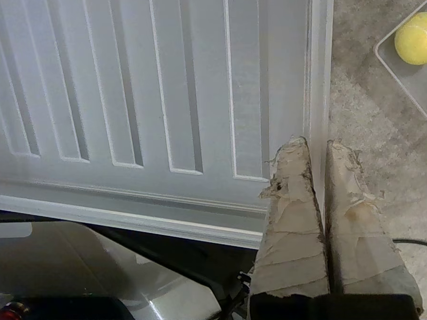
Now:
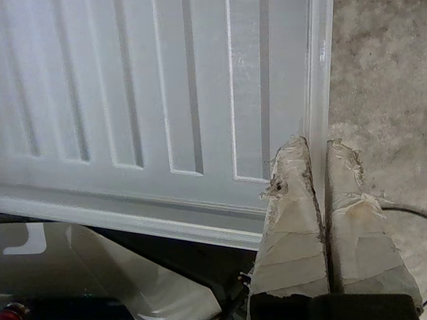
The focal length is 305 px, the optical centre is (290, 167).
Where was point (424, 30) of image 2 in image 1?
[343, 84]
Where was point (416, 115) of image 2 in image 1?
[365, 156]
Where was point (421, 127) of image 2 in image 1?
[373, 164]
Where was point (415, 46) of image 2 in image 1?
[341, 100]
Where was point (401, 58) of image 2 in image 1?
[332, 113]
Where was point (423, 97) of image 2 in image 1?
[365, 139]
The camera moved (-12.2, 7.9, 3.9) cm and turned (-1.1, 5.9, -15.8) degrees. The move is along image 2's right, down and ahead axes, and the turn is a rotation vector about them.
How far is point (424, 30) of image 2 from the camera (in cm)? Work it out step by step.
Match in image 1: (343, 84)
Lens distortion: small
Without the rotation = (343, 84) rotated by (1.1, -5.9, 15.8) degrees = (333, 92)
Disparity in x = 333 - 424 = -91 px
Pixels from centre = 333 - 290 = 43 px
Depth = (focal length * move right - pixels from centre * move ahead) / disparity = (305 * (-12.2) - 43 * 3.9) / (-91) = (-3721 - 167.7) / (-91) = -3888.7 / (-91) = 42.7 cm
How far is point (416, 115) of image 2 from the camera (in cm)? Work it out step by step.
Match in image 1: (365, 156)
Lens distortion: small
Without the rotation = (365, 156) rotated by (1.1, -5.9, 15.8) degrees = (334, 167)
Disparity in x = 334 - 416 = -82 px
Pixels from centre = 334 - 290 = 44 px
Depth = (focal length * move right - pixels from centre * move ahead) / disparity = (305 * (-12.2) - 44 * 3.9) / (-82) = (-3721 - 171.6) / (-82) = -3892.6 / (-82) = 47.5 cm
